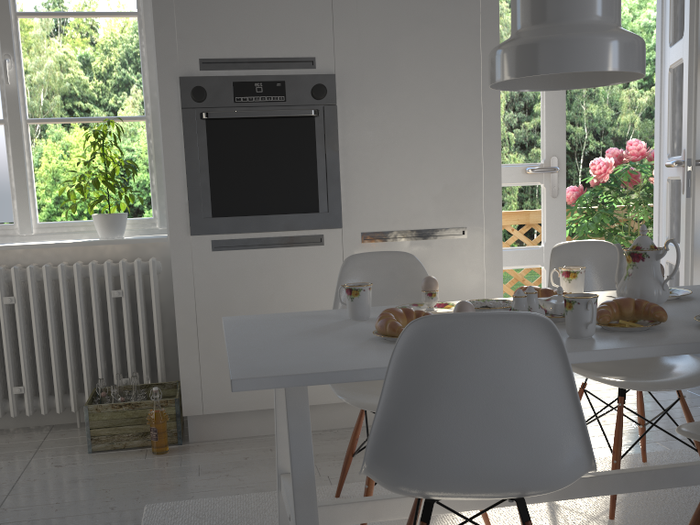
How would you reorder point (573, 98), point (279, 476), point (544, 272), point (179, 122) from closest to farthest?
point (279, 476)
point (179, 122)
point (544, 272)
point (573, 98)

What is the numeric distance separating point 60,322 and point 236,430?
0.98m

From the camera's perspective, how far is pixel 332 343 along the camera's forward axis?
6.12 ft

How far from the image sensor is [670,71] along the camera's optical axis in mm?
4288

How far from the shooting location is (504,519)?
2408mm

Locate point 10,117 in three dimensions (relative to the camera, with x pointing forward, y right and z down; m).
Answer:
(3.70, -1.53, -0.65)

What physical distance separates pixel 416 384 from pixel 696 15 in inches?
123

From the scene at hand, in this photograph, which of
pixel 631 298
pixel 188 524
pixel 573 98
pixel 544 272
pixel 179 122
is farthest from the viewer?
pixel 573 98

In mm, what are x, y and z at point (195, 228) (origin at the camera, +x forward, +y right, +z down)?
(3215, -608, -132)

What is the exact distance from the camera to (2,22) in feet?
12.0

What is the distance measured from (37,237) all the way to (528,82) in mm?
2499

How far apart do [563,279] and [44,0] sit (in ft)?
35.0

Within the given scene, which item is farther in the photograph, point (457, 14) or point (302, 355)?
point (457, 14)

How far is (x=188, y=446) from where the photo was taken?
10.8 feet

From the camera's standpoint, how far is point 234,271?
10.7 feet

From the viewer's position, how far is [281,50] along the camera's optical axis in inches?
127

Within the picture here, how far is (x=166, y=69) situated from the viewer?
316 cm

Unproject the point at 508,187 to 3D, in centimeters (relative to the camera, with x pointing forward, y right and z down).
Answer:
(1335, 258, -122)

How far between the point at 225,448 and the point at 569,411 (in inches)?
80.9

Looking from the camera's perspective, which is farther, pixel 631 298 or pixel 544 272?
pixel 544 272

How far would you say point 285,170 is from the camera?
10.7 feet

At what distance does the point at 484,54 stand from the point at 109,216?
68.8 inches
